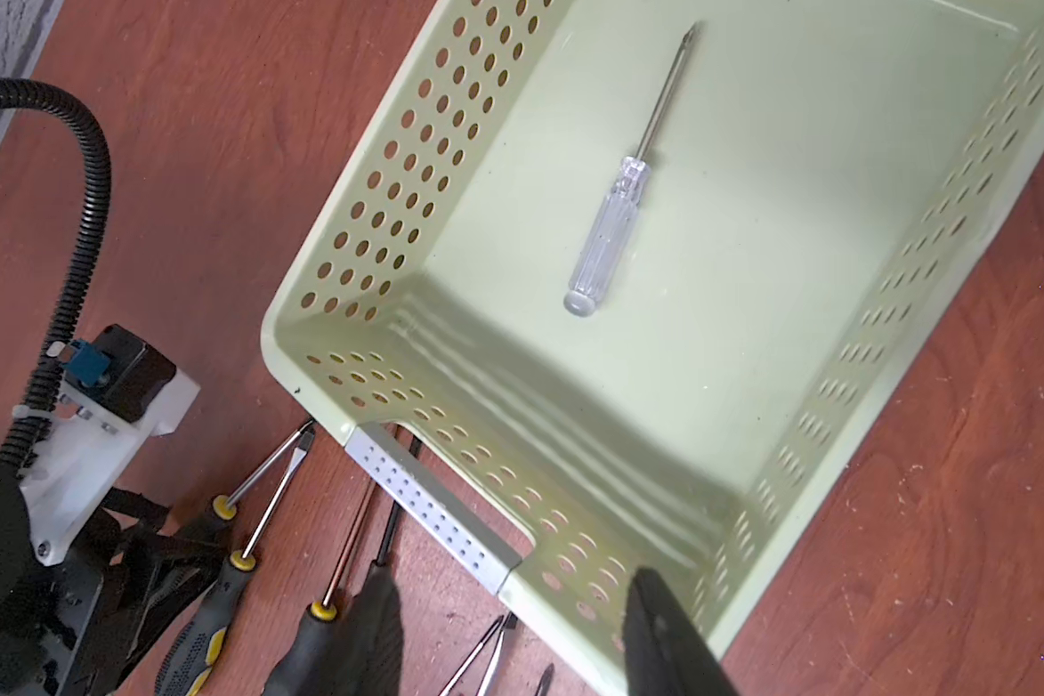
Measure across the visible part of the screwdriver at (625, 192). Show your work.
Physical size: about 14.5 cm
Edges: (577, 315), (692, 25)
Apparent size = sqrt((692 - 577)^2 + (315 - 25)^2) = 312 px
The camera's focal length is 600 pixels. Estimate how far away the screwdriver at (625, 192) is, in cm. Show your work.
Depth = focal length * physical size / apparent size = 600 * 14.5 / 312 = 27.9 cm
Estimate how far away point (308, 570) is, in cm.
33.6
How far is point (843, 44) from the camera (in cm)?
27.4
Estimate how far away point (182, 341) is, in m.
0.395
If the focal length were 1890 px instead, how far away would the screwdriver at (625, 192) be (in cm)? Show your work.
Depth = focal length * physical size / apparent size = 1890 * 14.5 / 312 = 87.8 cm
